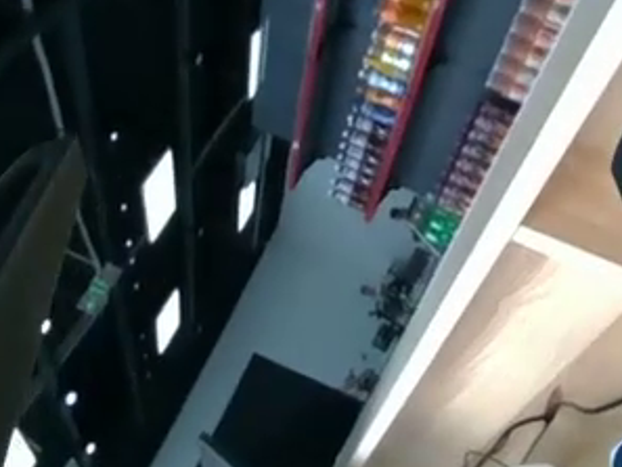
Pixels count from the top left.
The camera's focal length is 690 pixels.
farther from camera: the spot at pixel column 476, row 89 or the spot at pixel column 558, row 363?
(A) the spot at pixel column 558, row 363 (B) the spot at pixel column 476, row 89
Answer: (B) the spot at pixel column 476, row 89
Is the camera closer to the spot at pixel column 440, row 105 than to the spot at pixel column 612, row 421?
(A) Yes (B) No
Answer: (B) No
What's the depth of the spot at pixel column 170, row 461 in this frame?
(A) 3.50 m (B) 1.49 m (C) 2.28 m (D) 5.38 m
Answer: (D) 5.38 m
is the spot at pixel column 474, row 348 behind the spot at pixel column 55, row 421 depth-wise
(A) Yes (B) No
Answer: (B) No
